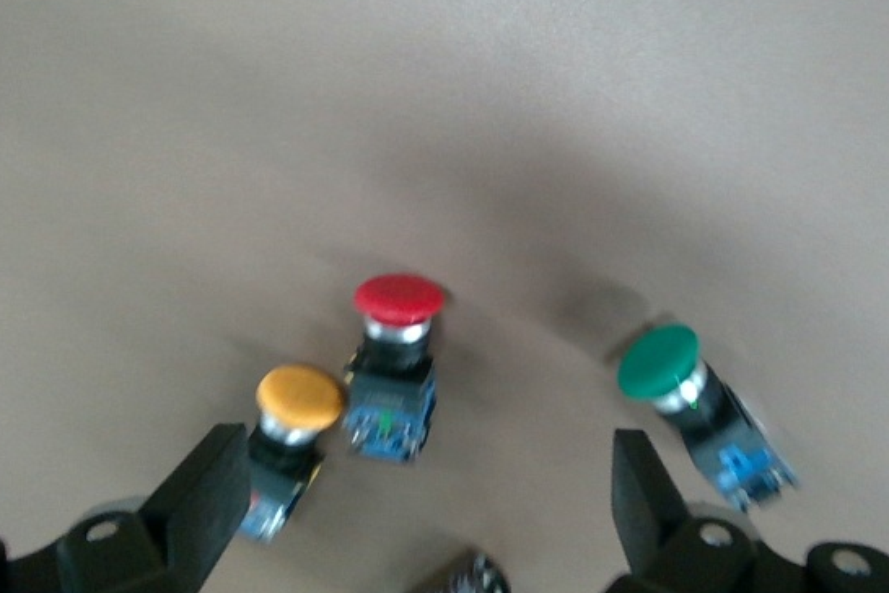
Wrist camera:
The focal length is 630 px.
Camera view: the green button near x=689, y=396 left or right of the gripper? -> right
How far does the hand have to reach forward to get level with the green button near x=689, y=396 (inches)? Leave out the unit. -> 3.5
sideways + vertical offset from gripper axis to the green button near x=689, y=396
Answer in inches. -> right by 3.9, down by 1.0
